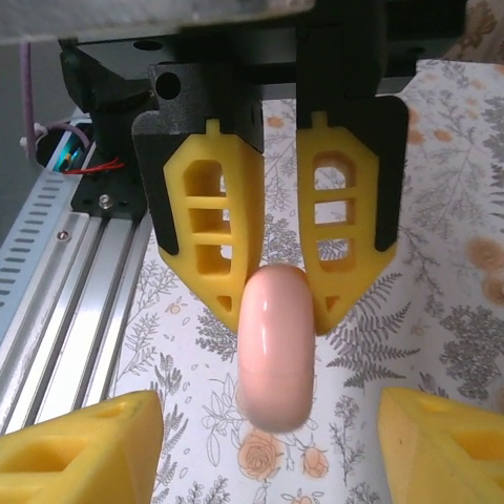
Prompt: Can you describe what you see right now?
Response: A yellow and black gripper holds a smooth, shiny pink rounded object above a floral-patterned surface, with metal rails on the left and two more yellow fingertips at the bottom.

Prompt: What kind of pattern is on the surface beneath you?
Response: Flowers and leafy plants on white

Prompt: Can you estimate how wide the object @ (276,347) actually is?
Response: About 0.8 in.

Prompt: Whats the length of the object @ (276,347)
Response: close to 1.8 in

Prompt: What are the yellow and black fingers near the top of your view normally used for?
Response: They are used for gripping and holding objects.

